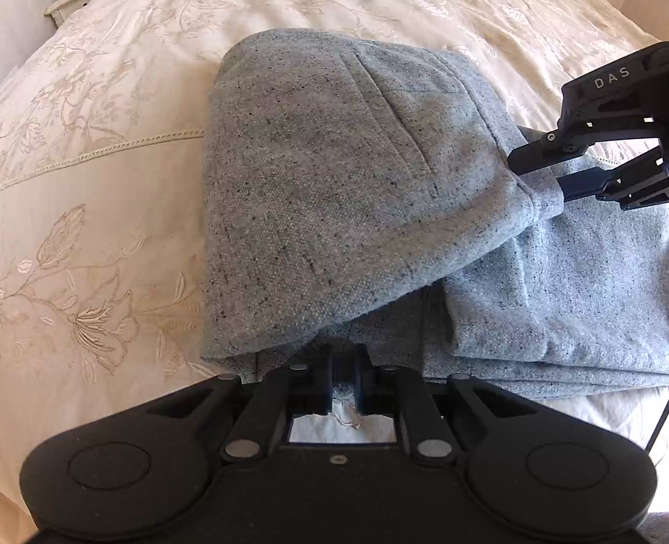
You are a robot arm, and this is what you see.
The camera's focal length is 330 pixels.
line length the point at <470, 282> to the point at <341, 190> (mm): 73
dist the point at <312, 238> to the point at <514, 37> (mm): 384
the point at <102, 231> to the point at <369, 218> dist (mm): 159
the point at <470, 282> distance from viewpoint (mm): 141
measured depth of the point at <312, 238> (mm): 127
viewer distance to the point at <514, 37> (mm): 269
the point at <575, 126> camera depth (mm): 115
